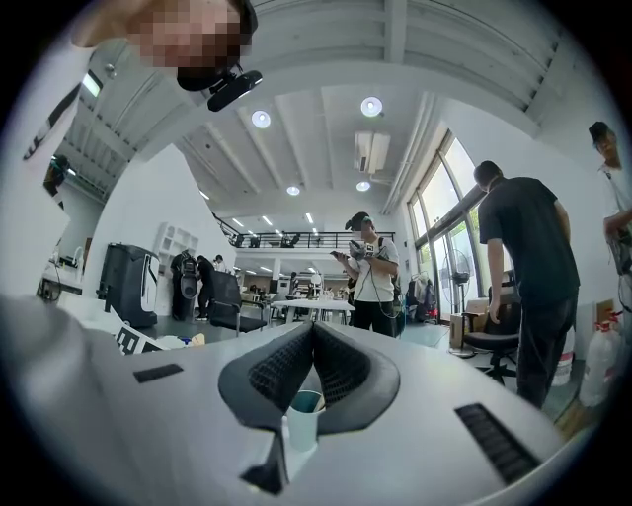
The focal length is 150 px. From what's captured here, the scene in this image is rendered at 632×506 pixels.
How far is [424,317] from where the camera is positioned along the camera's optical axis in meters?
3.380

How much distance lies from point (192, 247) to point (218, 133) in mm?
4294

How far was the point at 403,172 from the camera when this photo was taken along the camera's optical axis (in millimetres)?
4139

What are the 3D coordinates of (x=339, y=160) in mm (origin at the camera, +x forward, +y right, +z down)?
(5166, 891, -3432)

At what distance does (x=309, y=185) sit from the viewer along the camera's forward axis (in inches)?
264.14

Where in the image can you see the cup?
(303, 416)

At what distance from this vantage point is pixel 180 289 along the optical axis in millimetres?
2074

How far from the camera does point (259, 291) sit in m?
7.704

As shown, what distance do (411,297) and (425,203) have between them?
309.1 centimetres

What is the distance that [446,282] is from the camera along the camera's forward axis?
10.052 ft

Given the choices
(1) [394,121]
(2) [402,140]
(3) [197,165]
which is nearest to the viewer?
(1) [394,121]

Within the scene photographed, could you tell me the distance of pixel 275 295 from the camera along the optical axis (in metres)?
3.948

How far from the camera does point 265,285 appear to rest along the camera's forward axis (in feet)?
25.616

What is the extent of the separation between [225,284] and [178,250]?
2.175 meters

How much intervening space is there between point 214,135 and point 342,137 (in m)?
4.470

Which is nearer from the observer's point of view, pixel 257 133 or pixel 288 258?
pixel 257 133

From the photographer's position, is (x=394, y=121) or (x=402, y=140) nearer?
(x=394, y=121)

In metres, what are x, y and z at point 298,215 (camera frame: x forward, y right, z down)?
(6.935, -0.813, -1.633)
